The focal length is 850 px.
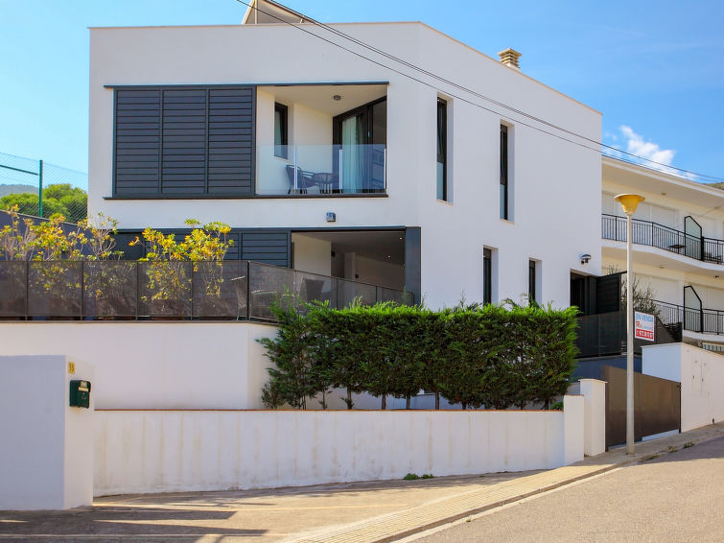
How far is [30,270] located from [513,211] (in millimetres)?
12287

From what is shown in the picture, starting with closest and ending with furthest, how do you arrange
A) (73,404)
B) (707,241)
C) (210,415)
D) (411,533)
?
(411,533) → (73,404) → (210,415) → (707,241)

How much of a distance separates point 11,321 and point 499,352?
30.5 ft

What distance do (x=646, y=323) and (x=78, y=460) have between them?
14.3 meters

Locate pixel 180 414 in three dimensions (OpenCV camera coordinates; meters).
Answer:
(-3.18, 2.52, 14.94)

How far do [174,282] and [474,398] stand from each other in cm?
614

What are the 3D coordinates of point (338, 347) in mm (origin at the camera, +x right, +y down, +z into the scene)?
(-456, 1449, 16156)

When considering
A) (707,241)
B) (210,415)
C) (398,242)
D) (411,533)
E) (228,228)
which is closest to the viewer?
(411,533)

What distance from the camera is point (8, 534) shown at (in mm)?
9211

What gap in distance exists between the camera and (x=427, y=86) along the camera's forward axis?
20578mm

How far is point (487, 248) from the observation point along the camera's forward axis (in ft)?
72.6

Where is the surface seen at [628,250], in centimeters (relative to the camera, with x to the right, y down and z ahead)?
(496, -38, 1581)

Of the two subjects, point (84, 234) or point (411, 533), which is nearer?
point (411, 533)

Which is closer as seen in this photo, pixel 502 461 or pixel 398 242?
pixel 502 461

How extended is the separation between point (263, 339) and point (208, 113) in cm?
685

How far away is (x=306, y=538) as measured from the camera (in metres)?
9.25

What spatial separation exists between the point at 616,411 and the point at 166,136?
1193 cm

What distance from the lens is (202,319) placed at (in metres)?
16.2

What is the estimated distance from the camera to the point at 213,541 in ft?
29.9

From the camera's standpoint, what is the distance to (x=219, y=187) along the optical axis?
20266 millimetres

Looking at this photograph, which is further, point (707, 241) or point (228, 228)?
point (707, 241)

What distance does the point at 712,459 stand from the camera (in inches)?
563

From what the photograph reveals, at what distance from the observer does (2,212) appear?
18.3m
